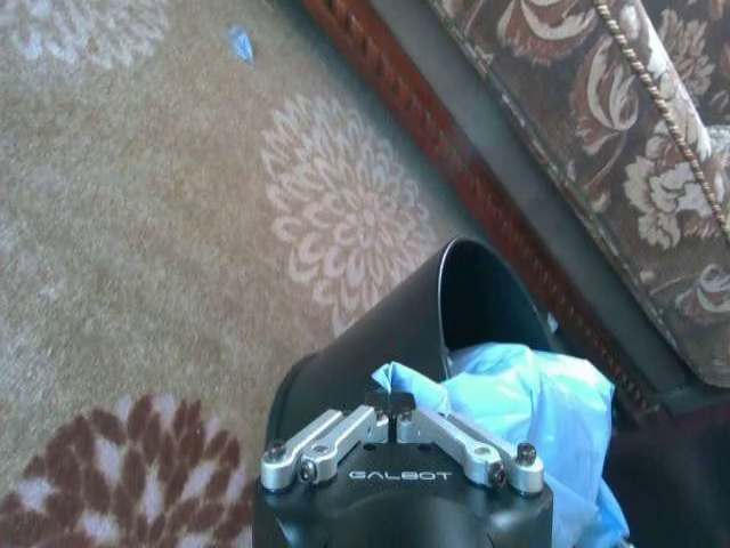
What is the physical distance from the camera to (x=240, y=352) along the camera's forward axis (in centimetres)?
45.2

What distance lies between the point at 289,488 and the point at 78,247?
374mm

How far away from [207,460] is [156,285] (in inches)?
6.10

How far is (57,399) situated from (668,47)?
147.0cm

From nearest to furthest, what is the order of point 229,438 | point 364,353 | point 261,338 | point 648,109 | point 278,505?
point 278,505
point 364,353
point 229,438
point 261,338
point 648,109

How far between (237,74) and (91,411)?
0.446 metres

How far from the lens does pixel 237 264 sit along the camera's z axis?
49.2 centimetres

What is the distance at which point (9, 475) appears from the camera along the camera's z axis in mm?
288

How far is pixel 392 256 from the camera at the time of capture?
2.396ft

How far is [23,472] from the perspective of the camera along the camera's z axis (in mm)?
293

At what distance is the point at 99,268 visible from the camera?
1.249 feet

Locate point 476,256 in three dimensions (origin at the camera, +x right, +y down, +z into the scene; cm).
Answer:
(11.5, -1.8, 40.3)

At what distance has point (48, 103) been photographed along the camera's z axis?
1.321ft

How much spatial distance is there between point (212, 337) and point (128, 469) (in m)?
0.131

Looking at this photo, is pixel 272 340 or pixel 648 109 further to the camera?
pixel 648 109

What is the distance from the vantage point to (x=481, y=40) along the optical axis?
0.589m

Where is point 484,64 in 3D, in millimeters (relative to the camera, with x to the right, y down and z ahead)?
(188, -264, 612)

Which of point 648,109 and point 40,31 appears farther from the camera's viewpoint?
point 648,109

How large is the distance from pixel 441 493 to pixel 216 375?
0.364 meters

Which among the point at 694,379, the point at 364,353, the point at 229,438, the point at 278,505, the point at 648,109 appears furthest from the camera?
the point at 694,379

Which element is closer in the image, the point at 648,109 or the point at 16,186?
the point at 16,186

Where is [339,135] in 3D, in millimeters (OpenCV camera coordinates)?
(-63, -217, 752)

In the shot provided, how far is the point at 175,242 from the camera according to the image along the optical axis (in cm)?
44.5
